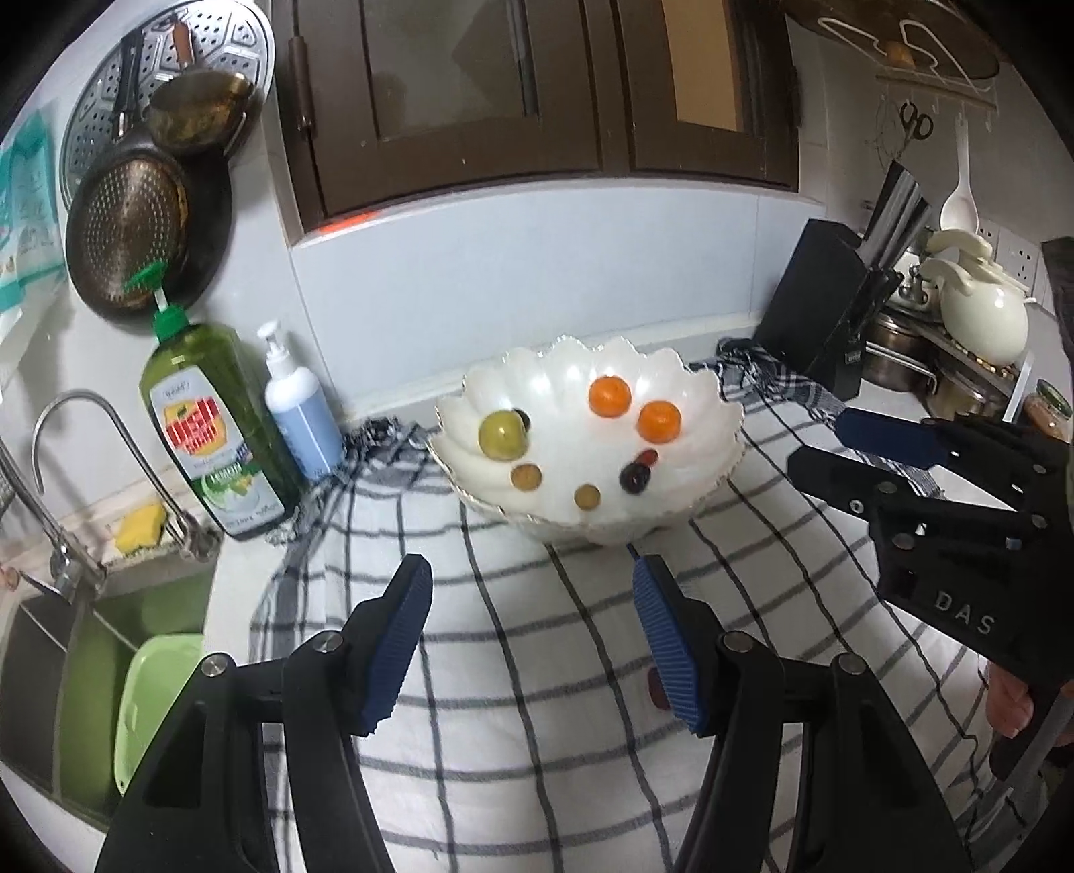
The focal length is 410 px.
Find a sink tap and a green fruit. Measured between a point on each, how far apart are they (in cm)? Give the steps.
Sink tap: at (199, 540), depth ≈ 36.0 cm
Green fruit: at (501, 434), depth ≈ 38.8 cm
Difference across the image ≈ 38.0 cm
Depth difference = 38.8 − 36.0 = 2.8 cm
Straight-line distance = √(difference across the image² + depth difference²) = √(38.0² + 2.8²) = 38.1 cm
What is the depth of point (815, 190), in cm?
47.5
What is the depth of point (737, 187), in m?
0.46
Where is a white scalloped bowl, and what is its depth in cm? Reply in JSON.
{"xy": [576, 446], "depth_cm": 42.1}
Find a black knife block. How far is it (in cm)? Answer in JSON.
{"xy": [825, 298], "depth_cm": 38.5}
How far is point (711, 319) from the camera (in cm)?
54.0
